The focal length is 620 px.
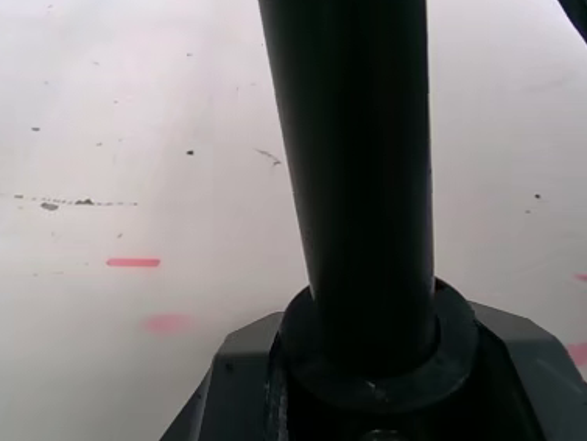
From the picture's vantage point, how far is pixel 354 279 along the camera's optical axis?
6.9 cm

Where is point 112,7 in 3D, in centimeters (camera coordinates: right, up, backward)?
(-7.0, 8.3, -24.8)

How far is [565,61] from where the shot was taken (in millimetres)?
220

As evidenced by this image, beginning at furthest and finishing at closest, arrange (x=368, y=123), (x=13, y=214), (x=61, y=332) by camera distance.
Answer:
1. (x=13, y=214)
2. (x=61, y=332)
3. (x=368, y=123)

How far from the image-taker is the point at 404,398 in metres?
0.072

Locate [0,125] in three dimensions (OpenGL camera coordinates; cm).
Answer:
(-8.3, 2.7, -17.8)

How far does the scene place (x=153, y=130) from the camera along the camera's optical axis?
0.179m

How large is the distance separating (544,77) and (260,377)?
7.00 inches

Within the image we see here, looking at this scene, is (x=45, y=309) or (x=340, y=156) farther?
(x=45, y=309)

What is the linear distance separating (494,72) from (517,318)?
0.491 ft

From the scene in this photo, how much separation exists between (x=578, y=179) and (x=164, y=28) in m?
0.154

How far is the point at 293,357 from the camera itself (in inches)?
3.06

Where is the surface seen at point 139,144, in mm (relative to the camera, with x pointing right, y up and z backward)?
(-42, 21, -173)

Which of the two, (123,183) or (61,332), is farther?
(123,183)

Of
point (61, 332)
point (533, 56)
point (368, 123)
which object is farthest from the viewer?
point (533, 56)

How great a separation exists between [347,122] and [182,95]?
0.468 ft

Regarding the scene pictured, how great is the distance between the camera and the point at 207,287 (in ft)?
0.421

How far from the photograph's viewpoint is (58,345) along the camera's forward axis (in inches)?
4.57

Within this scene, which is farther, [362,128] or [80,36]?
[80,36]

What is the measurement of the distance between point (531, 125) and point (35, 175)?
0.463 ft

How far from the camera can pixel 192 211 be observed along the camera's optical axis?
0.490 ft

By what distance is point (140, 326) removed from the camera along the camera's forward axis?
12.0cm

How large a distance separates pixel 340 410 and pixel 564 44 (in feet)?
0.673
